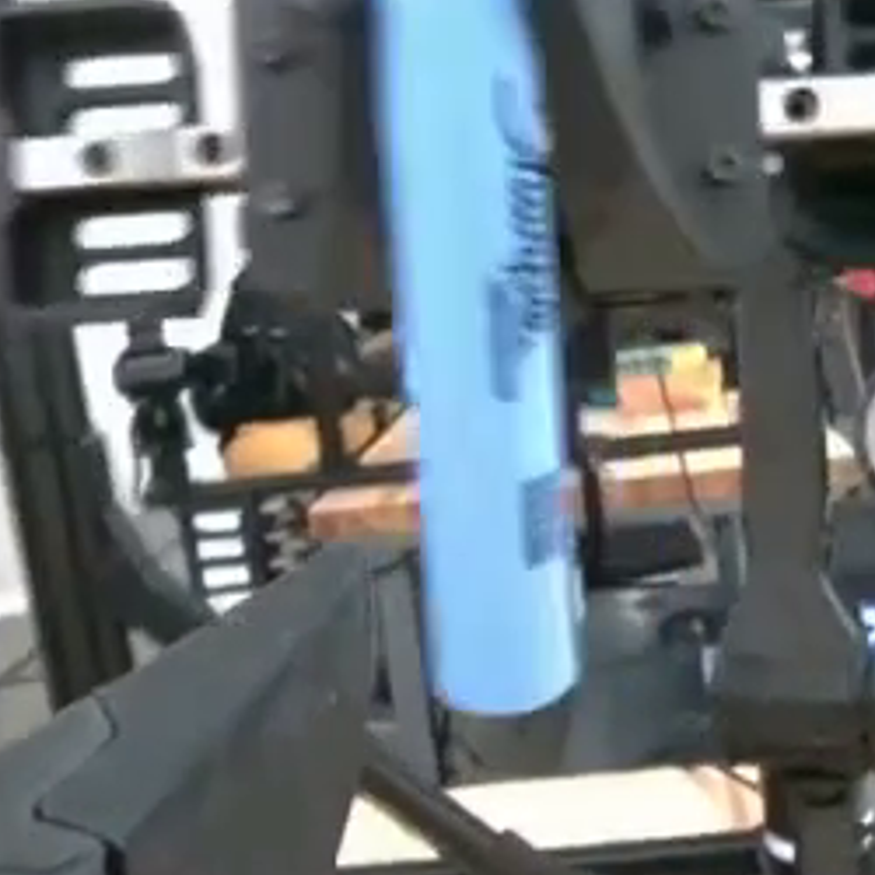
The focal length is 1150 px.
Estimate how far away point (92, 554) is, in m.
0.550
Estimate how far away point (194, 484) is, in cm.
176.1
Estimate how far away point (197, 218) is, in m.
0.200
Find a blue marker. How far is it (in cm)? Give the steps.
Position in the image: (428, 134)
Opposite edges: (394, 254), (555, 245)
Size in pixels = sqrt((555 - 394)**2 + (254 - 245)**2) = 161 px
Physical size ~ 1.7 cm
Depth = focal length * physical size / size in pixels = 1150 * 1.7 / 161 = 12.1 cm
